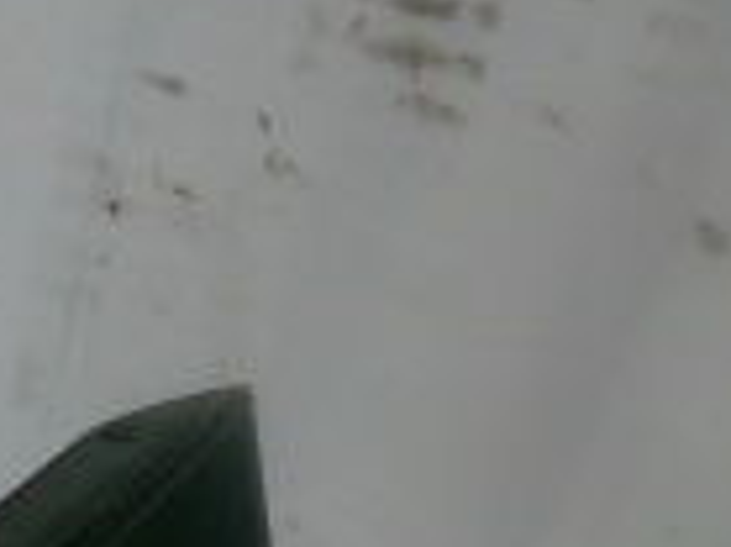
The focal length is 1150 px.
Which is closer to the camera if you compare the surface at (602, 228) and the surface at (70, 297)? surface at (602, 228)
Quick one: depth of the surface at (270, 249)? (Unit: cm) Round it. 28
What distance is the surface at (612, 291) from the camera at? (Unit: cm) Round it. 26
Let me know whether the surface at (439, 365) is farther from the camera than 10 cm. Yes
